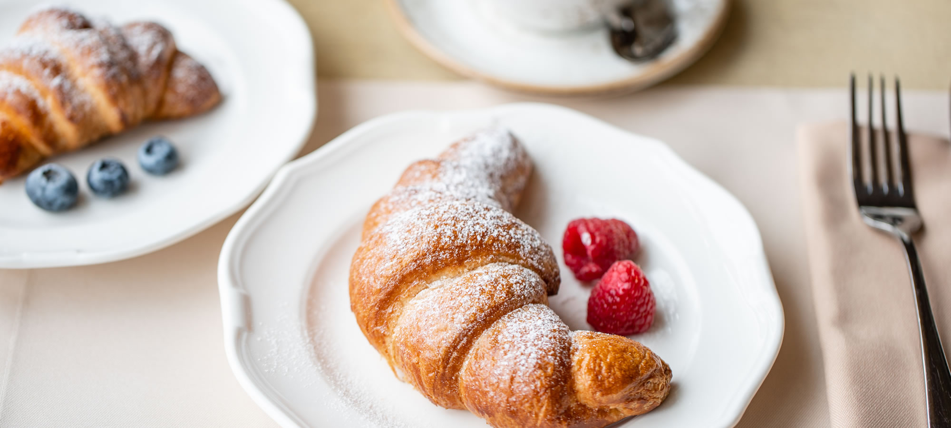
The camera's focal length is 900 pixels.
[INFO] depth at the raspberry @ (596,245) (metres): 0.271
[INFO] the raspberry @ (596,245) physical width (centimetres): 1.7
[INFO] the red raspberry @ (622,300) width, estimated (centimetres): 2.1
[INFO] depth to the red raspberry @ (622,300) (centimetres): 25.1
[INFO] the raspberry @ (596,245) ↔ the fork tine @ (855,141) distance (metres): 0.107
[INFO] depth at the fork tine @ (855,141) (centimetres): 30.9
